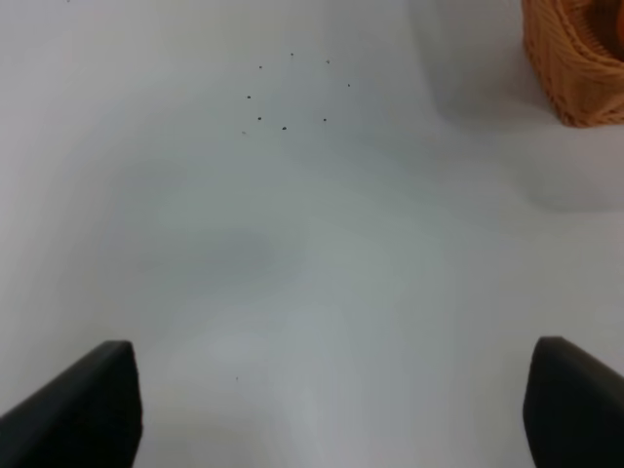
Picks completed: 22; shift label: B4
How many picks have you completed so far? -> 22 picks
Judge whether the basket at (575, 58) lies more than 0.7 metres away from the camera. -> no
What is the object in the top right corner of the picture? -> It is a brown woven basket, only partly in view.
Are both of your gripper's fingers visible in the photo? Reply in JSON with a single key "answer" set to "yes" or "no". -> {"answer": "yes"}
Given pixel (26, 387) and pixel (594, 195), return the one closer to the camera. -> pixel (26, 387)
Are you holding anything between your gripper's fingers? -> No, there is nothing between my gripper's fingers.
